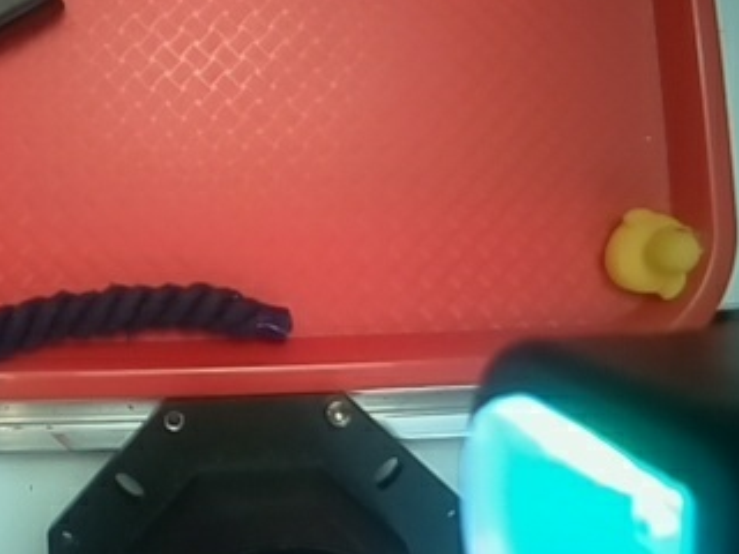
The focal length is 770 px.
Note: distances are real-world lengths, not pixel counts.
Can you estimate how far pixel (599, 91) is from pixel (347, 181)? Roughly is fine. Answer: Roughly 4 inches in a straight line.
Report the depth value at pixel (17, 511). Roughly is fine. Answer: I'd say 11 inches.
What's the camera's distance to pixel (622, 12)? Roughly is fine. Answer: 13 inches or so.
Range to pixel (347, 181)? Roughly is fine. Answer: The depth is 12 inches.
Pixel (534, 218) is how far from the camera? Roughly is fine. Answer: Pixel (534, 218) sits about 12 inches away.
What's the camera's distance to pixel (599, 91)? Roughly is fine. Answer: Maybe 13 inches.
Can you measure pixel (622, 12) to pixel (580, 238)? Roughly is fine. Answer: It comes to 4 inches.
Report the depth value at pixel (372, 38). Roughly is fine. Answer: Pixel (372, 38) sits about 12 inches away.
